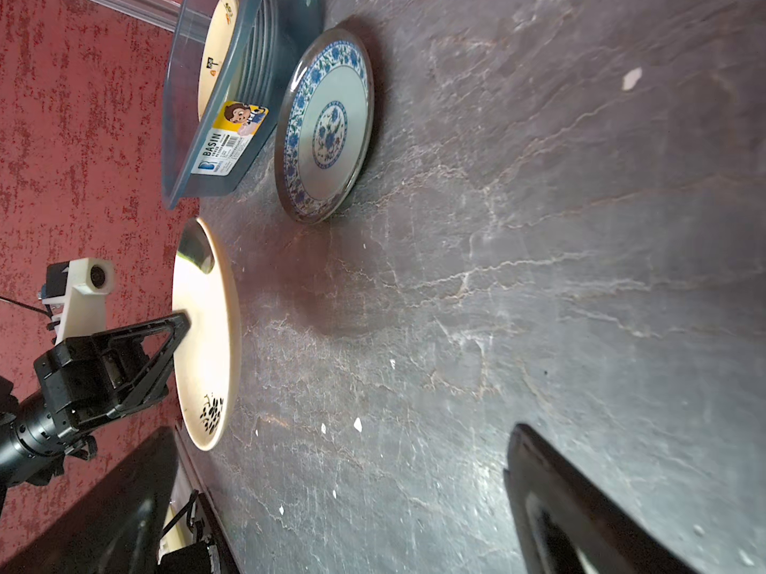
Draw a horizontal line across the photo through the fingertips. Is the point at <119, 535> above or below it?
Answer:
Below
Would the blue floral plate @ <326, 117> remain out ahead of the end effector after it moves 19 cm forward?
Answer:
Yes
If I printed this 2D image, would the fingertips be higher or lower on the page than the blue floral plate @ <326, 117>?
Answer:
Lower
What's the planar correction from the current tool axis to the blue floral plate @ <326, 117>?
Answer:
0.5 cm to the left / 3.7 cm up
